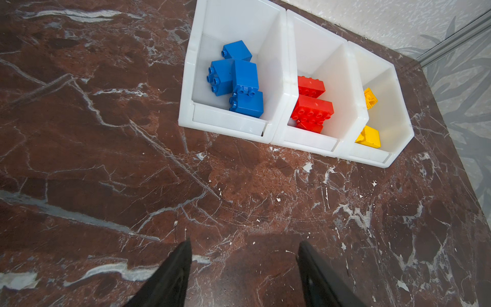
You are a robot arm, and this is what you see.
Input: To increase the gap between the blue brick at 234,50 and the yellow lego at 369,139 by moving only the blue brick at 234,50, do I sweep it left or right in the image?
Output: left
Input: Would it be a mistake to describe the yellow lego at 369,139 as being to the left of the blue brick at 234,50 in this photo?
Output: yes
